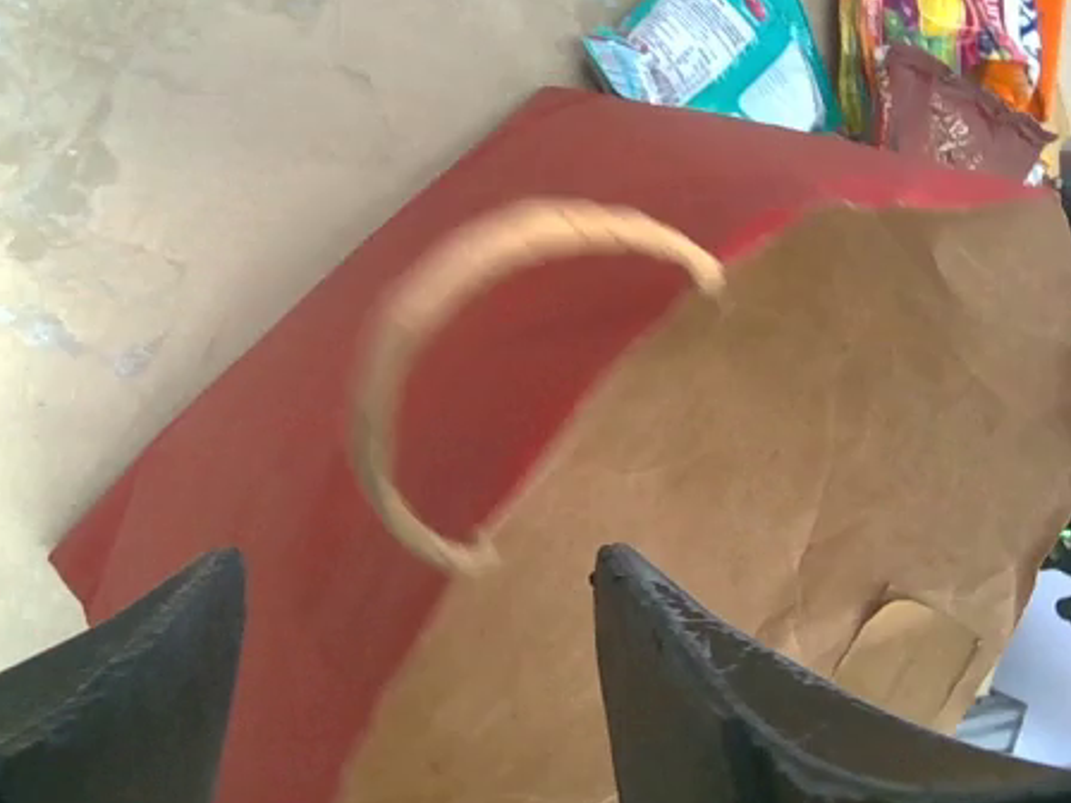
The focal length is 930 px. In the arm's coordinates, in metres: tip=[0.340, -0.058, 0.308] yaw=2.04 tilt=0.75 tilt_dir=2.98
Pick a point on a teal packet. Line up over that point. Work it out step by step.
Teal packet: pixel (715, 41)
Going straight down, the gripper lands at: (113, 315)
Gap right in the image ≈ 0.291 m
Gap up in the image ≈ 0.126 m
Image right, in the arm's axes = (cos(yaw), sin(yaw)) = (cos(2.04), sin(2.04)) = (-0.452, 0.892)
Image up, in the arm's axes = (-sin(yaw), cos(yaw)) = (-0.892, -0.452)
Move = gap right × image right + gap up × image up = 0.291 × (-0.452, 0.892) + 0.126 × (-0.892, -0.452) = (-0.244, 0.203) m
Target = tip + move = (0.340, -0.058) + (-0.244, 0.203) = (0.096, 0.145) m
Length of the move = √((-0.244)² + 0.203²) = 0.317 m
Already lined up (within 0.02 m)? 0.317 ≥ 0.02, so no
